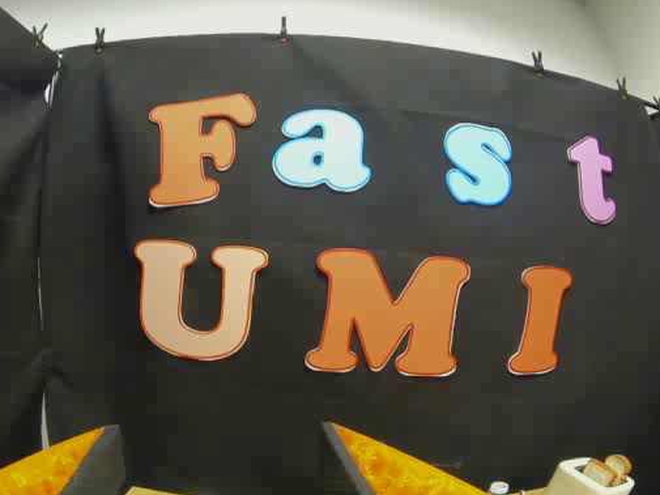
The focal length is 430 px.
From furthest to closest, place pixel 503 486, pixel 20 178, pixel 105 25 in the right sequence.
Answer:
pixel 105 25, pixel 20 178, pixel 503 486

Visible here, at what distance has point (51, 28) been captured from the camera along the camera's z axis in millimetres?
989

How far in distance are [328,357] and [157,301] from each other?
1.438 feet

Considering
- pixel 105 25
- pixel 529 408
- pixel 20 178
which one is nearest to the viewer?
pixel 20 178

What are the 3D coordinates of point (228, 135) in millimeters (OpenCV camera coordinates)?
(-246, -324, 994)

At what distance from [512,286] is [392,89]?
2.109 ft

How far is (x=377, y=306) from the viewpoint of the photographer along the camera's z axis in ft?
3.082

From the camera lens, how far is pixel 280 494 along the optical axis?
0.878m

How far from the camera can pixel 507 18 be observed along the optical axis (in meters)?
1.291

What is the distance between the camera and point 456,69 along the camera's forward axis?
107.2 cm

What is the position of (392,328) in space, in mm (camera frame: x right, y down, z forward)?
(149, 206, 935)

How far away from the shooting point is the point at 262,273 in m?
0.940

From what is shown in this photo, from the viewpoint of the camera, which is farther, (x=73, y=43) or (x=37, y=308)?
(x=73, y=43)

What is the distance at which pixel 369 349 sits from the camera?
0.926m

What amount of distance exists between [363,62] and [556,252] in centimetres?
76.6

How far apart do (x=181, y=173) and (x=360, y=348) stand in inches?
25.43

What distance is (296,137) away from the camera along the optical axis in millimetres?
1001

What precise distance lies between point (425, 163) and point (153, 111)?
0.727 m

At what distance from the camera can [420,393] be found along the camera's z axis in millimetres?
922

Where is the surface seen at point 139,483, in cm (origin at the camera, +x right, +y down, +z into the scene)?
(-47.3, 74.5, 88.0)

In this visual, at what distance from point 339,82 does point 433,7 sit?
618mm

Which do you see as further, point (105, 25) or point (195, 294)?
point (105, 25)

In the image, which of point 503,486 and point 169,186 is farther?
point 169,186
